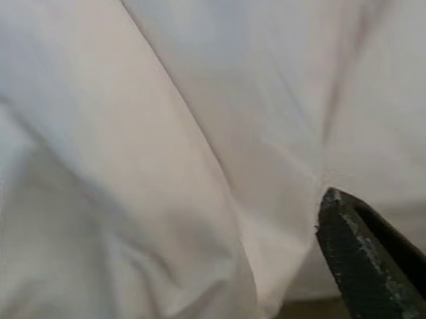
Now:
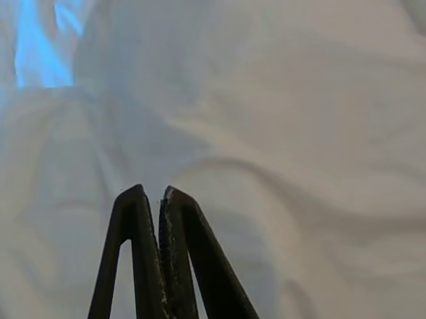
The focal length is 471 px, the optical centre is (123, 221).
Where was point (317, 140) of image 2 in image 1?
out of view
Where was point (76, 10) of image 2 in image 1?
out of view
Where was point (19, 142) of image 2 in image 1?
out of view
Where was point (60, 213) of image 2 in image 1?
out of view
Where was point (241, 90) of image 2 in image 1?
out of view
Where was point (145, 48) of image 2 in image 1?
out of view
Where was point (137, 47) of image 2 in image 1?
out of view
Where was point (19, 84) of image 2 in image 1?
out of view
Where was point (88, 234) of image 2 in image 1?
out of view
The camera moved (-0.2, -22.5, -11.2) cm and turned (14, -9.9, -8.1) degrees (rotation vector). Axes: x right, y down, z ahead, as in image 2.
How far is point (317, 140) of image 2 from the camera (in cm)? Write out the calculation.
Match in image 1: out of view, so can't triangulate
Estimated depth ≈ 38.0 cm
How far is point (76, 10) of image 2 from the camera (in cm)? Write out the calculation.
Match in image 1: out of view, so can't triangulate
Estimated depth ≈ 76.2 cm
